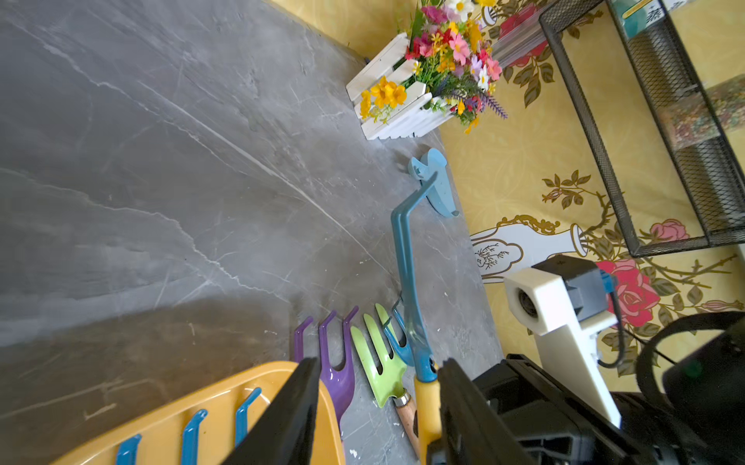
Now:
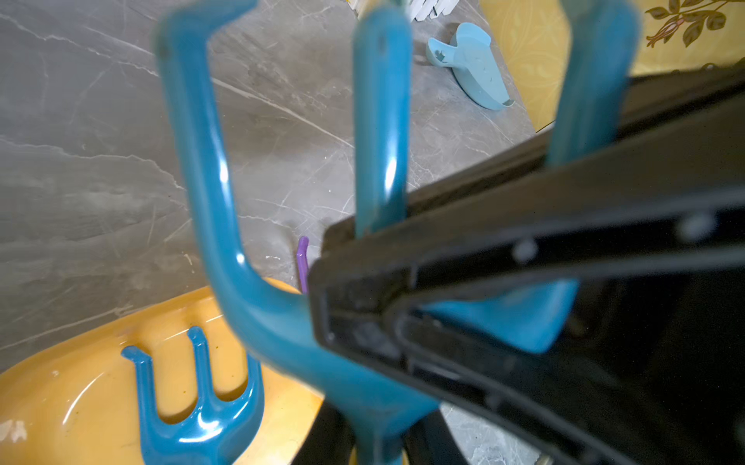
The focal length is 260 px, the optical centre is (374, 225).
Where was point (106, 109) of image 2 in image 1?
[142, 163]
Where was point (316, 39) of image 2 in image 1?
[330, 136]
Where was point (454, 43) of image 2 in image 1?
[425, 162]
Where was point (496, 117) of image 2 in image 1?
[446, 223]
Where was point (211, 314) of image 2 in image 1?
[205, 393]
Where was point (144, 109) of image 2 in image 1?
[179, 169]
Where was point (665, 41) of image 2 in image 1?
[552, 201]
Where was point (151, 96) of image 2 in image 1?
[187, 158]
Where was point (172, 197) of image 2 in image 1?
[188, 260]
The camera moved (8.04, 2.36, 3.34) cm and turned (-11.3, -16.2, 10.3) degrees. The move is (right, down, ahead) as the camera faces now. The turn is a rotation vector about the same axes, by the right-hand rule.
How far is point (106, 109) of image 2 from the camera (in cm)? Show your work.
Same point in image 1: (142, 163)
Lens distortion: small
Corrected for the turn = (142, 163) rotated by (11.3, 16.2, -10.3) degrees = (232, 154)
Disparity in x = 232 - 106 = 126 px
Pixels from centre = 232 - 374 = -142 px
Depth = (focal length · move right - pixels from centre · move ahead) / disparity = (260 · 8.04 - (-142) · 3.34) / 126 = (2090.4 - (-474.28)) / 126 = 2564.68 / 126 = 20.4 cm
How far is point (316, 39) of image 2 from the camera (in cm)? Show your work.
Same point in image 1: (330, 136)
Lens distortion: small, but non-square pixels can throw off triangulation
Depth by eye ≈ 30.7 cm
